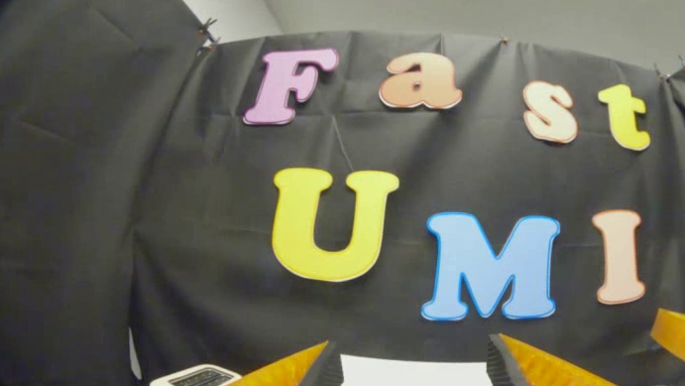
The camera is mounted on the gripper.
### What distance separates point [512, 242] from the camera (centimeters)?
72.8

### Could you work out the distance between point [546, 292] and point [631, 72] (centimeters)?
109.2

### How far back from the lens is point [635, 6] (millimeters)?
1047

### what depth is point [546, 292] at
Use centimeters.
66.7

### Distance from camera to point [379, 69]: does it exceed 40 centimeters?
Yes.

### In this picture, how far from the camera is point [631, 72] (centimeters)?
79.6

